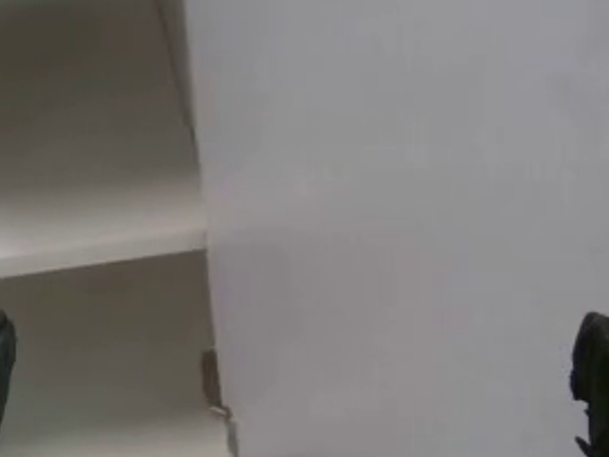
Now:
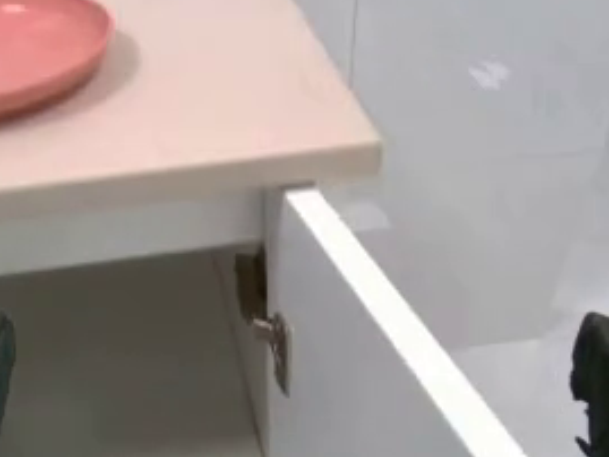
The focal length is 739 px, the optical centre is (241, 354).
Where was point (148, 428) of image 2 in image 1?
[69, 164]
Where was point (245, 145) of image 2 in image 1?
out of view
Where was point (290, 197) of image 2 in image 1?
out of view
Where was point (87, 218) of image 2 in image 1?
out of view
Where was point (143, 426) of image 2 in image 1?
[64, 162]
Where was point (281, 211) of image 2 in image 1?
out of view
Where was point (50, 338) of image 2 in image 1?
out of view
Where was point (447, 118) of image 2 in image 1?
out of view
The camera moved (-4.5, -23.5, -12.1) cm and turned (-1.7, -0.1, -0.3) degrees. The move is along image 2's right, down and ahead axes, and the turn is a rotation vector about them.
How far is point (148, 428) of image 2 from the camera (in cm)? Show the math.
In image 1: (69, 164)
Lens distortion: small
Corrected for the turn = (69, 164) rotated by (1.7, 0.1, 0.3) degrees = (70, 140)
Parallax in y = 140 - 428 = -288 px
Pixels from centre = 140 - 354 = -214 px
Depth = (focal length * move down - pixels from centre * move ahead) / parallax = (739 * (-23.5) - (-214) * (-12.1)) / (-288) = (-17366.5 - 2589.4) / (-288) = -19955.9 / (-288) = 69.3 cm
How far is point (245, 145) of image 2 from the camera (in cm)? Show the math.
In image 1: out of view, so can't triangulate
Depth by eye ~ 36.1 cm
